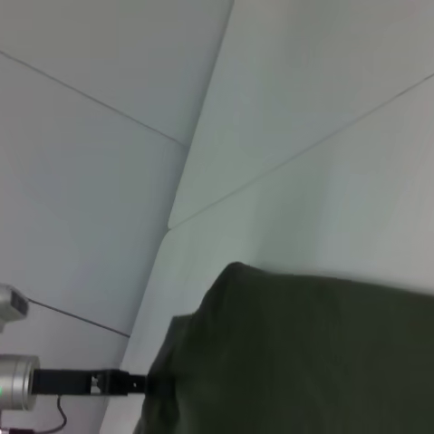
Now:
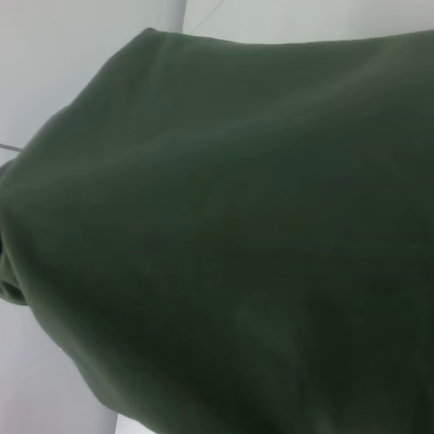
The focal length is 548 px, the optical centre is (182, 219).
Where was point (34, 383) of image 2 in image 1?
out of view
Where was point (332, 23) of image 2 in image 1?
[269, 253]
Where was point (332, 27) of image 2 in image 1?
[269, 256]
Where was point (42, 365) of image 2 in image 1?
out of view
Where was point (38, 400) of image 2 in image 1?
out of view
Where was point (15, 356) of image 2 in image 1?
out of view
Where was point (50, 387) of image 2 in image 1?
out of view
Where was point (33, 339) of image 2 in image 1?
out of view
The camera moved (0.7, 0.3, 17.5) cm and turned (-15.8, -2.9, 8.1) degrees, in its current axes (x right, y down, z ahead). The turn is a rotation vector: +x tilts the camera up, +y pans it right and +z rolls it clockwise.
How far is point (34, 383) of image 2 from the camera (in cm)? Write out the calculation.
Match in image 1: out of view, so can't triangulate
Estimated depth ≈ 76.4 cm
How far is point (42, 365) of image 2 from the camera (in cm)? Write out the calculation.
Match in image 1: out of view, so can't triangulate
Estimated depth ≈ 76.6 cm
